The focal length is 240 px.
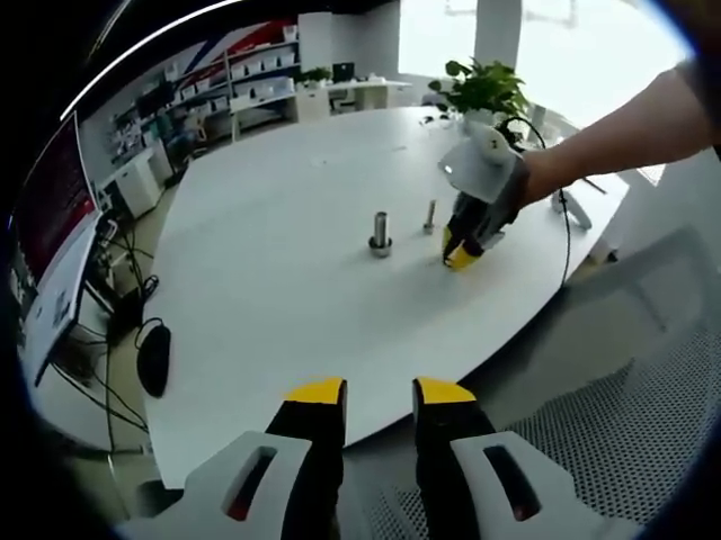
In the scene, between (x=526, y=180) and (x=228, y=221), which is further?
(x=228, y=221)

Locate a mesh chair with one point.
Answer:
[608,439]

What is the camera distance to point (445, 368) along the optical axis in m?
0.250

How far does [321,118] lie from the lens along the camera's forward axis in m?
0.972

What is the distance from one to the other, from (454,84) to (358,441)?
118.3cm

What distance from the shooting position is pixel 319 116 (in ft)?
8.219

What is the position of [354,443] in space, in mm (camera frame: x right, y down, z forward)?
(-21, 173, 200)

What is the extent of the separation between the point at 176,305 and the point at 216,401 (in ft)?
0.638

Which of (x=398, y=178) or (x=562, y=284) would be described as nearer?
(x=562, y=284)

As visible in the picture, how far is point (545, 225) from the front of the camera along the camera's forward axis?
427 mm

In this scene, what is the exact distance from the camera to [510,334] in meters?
0.272

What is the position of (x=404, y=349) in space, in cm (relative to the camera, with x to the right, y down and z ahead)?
(3.5, 8.7, 26.7)

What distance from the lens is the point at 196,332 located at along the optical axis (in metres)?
0.270

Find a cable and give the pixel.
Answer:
[568,239]

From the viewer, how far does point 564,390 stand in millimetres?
211

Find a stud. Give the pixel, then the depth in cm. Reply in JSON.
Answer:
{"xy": [429, 216], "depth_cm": 38.0}

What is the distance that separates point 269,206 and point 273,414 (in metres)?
0.403

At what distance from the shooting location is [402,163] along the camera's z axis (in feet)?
1.895

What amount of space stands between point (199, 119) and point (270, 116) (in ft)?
5.293

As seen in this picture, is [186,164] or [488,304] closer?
[488,304]

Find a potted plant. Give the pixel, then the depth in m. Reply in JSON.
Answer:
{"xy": [484, 88], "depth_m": 0.643}
